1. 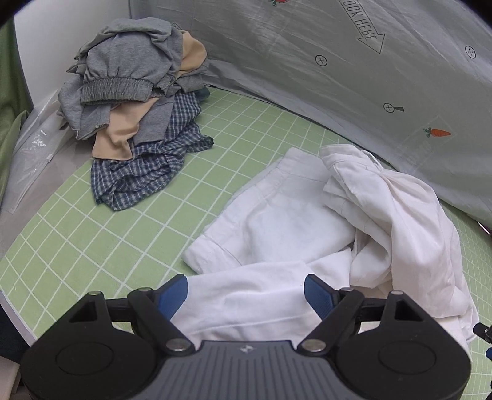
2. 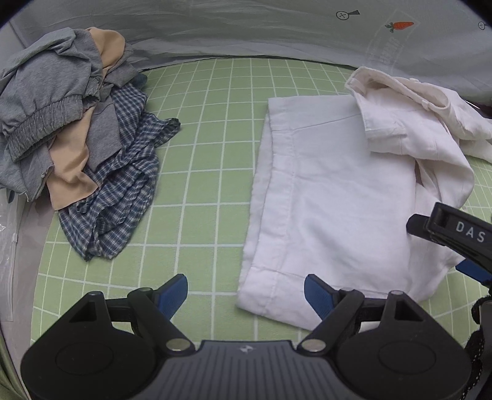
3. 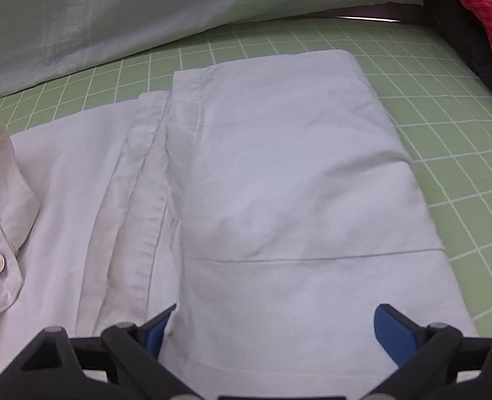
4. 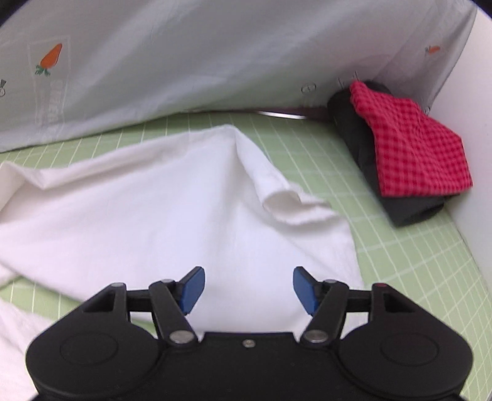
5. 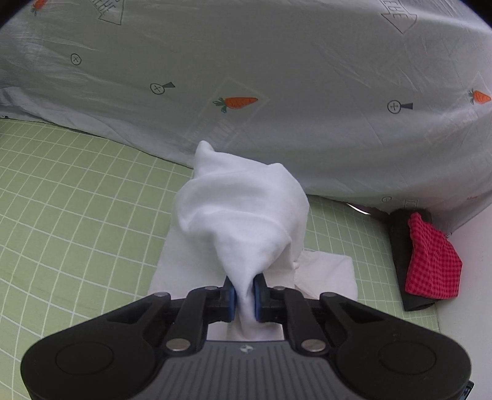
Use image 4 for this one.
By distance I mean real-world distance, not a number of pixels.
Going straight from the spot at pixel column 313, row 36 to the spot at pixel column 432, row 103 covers thirty-six centimetres.
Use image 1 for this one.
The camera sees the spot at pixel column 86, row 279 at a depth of twenty-two centimetres.
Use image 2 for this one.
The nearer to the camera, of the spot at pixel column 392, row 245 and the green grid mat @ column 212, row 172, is the spot at pixel column 392, row 245.
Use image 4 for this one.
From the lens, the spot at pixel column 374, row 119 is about twenty-eight centimetres away.
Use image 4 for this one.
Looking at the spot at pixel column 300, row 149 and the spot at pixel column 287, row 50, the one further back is the spot at pixel column 300, row 149.
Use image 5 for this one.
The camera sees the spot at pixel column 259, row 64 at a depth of twenty-seven centimetres.
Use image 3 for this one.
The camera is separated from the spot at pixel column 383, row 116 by twenty-four centimetres.
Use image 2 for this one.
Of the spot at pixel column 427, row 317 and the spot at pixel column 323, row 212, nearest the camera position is the spot at pixel column 427, row 317.
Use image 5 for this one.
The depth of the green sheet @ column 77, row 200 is twenty-nine centimetres.
